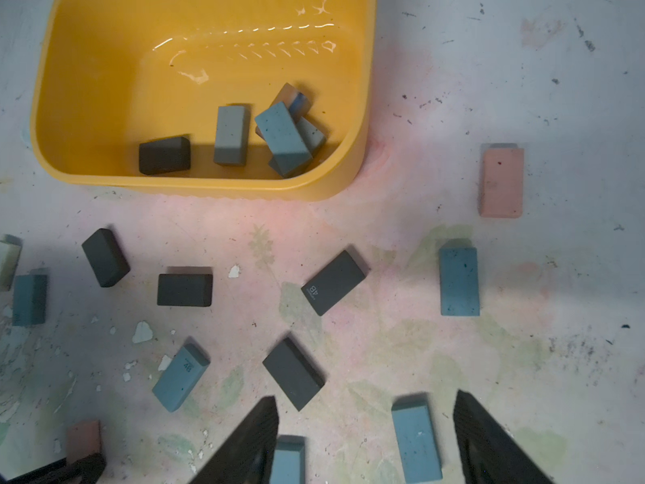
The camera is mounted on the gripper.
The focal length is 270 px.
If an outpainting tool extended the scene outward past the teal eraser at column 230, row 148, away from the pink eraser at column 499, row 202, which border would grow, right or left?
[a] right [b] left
b
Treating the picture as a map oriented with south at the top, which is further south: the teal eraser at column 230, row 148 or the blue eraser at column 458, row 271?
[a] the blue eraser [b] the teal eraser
b
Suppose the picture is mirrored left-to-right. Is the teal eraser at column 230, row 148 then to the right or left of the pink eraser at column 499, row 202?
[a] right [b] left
a
